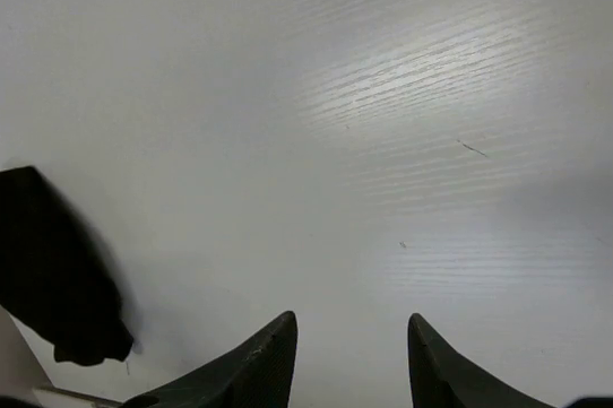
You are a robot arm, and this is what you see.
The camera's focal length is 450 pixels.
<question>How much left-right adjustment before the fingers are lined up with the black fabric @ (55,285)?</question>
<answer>Something like 30.9 centimetres to the left.</answer>
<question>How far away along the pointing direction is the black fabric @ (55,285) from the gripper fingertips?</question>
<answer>18.4 centimetres ahead.</answer>
